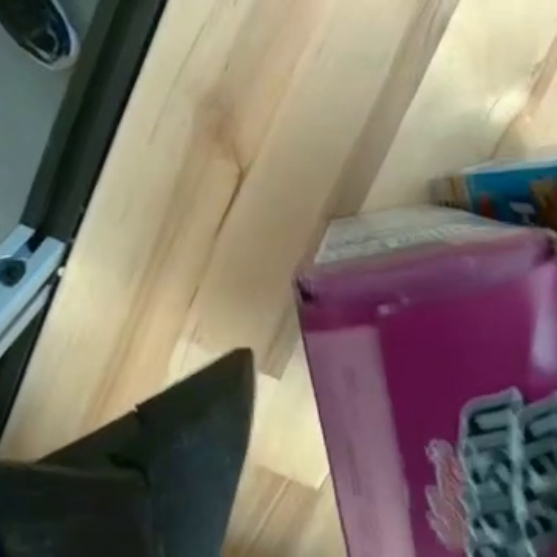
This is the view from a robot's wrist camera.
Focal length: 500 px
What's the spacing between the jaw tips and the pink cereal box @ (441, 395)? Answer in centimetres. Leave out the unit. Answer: 3.5
